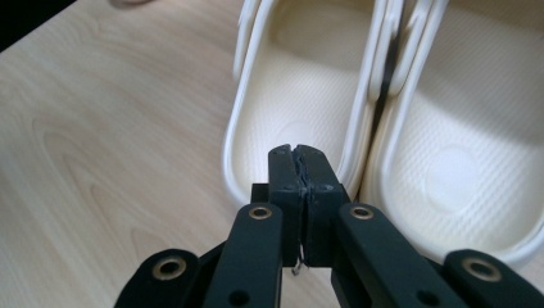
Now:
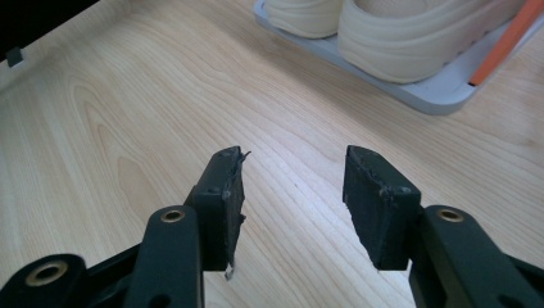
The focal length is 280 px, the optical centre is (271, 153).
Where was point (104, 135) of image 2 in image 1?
[103, 200]
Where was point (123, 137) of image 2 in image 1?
[131, 201]
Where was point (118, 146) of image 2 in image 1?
[127, 215]
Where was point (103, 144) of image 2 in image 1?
[104, 213]
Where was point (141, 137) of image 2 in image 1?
[156, 200]
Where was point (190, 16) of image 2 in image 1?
[180, 34]
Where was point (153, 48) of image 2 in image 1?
[141, 77]
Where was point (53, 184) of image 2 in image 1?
[42, 277]
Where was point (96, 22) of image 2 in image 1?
[54, 45]
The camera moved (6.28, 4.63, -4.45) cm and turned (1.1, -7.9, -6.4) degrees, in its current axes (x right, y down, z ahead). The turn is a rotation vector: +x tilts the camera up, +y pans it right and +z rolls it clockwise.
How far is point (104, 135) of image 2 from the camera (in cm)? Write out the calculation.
Same point in image 1: (103, 200)
Lens distortion: small
Corrected for the turn = (103, 200) rotated by (-1.1, 7.9, 6.4) degrees = (147, 186)
Parallax in y = 186 - 135 = 51 px
Pixels from centre = 186 - 153 = 33 px
Depth = (focal length * move down - pixels from centre * move ahead) / parallax = (280 * 4.63 - 33 * (-4.45)) / 51 = (1296.4 - (-146.85)) / 51 = 1443.25 / 51 = 28.3 cm
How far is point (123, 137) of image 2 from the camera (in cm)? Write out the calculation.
Same point in image 1: (131, 201)
Lens distortion: small
Corrected for the turn = (131, 201) rotated by (-1.1, 7.9, 6.4) degrees = (172, 191)
Parallax in y = 191 - 137 = 54 px
Pixels from centre = 191 - 153 = 38 px
Depth = (focal length * move down - pixels from centre * move ahead) / parallax = (280 * 4.63 - 38 * (-4.45)) / 54 = (1296.4 - (-169.1)) / 54 = 1465.5 / 54 = 27.1 cm
